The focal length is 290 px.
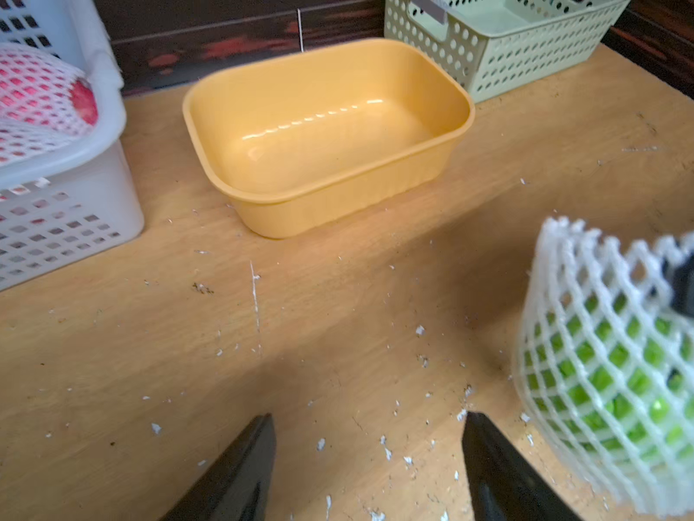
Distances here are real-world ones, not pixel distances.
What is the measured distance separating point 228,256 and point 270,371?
3.99 inches

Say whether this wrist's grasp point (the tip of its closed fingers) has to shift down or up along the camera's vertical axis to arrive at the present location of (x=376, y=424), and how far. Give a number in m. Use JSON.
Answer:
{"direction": "down", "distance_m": 0.053}

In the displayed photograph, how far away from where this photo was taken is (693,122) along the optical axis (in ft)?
1.237

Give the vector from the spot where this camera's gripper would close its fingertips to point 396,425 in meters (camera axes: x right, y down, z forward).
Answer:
(0.029, 0.054, 0.101)

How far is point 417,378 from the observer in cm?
21.0

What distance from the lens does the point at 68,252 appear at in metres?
0.234

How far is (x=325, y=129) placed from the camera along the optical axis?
0.331 meters

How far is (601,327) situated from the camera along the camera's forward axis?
4.12 inches

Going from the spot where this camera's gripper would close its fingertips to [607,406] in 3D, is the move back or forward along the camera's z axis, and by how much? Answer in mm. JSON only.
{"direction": "forward", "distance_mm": 19}

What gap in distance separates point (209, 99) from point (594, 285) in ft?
0.987

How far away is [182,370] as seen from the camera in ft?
0.694

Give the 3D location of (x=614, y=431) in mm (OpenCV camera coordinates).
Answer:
(109, 65, 111)

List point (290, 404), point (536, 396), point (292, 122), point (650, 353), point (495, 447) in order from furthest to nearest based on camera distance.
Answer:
point (292, 122) > point (290, 404) > point (536, 396) > point (650, 353) > point (495, 447)

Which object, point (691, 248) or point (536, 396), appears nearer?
point (691, 248)

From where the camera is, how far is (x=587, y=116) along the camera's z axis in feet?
1.228

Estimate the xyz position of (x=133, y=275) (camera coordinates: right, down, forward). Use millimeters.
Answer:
(-172, 12, 247)

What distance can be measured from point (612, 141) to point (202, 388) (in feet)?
1.673

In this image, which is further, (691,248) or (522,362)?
(522,362)

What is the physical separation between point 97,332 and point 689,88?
811mm

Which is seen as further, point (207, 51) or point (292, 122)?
point (207, 51)

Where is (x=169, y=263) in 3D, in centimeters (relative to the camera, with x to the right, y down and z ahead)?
(-14.7, 0.3, 25.3)

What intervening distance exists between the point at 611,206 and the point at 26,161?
470 mm

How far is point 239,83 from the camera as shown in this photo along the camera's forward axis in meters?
0.275

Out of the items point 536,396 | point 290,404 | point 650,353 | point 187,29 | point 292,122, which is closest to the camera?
point 650,353

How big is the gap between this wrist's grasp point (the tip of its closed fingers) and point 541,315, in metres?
0.094

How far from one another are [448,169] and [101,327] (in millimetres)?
336

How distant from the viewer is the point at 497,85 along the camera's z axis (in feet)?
1.198
